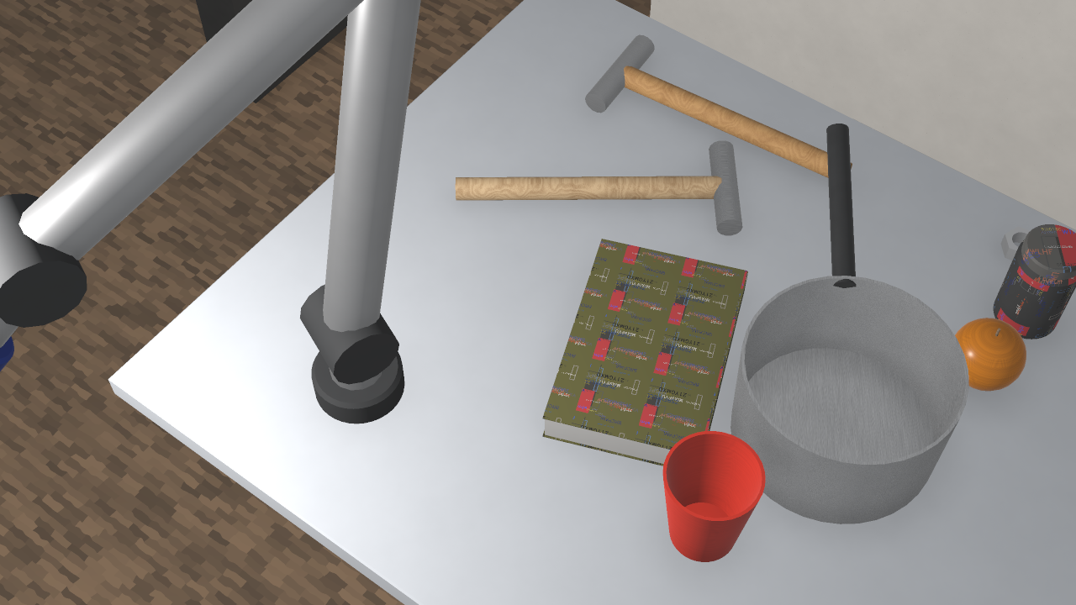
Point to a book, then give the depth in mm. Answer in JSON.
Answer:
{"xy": [645, 352], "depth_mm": 1367}

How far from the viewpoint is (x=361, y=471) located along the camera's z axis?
4.363 feet

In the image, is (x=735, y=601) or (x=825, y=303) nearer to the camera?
(x=735, y=601)

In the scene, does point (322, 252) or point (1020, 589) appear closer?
point (1020, 589)

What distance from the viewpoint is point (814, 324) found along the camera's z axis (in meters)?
1.37

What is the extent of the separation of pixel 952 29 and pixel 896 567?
765mm

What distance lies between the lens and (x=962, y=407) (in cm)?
123.5

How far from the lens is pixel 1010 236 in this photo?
147.0 centimetres

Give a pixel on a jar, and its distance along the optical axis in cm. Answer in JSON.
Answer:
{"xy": [1038, 281], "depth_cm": 134.0}

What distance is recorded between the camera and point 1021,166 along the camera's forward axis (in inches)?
71.81

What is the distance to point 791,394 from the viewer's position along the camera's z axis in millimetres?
1374

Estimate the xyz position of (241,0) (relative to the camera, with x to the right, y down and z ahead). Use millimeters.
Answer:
(-528, -539, 2539)

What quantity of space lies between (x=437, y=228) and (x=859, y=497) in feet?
1.72

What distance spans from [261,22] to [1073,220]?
4.038ft

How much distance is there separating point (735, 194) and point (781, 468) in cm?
35.2

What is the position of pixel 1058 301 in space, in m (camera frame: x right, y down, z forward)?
(0.497, -0.001, 1.358)

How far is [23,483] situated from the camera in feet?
7.39

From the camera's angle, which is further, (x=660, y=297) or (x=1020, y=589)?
(x=660, y=297)

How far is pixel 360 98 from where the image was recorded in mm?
1070
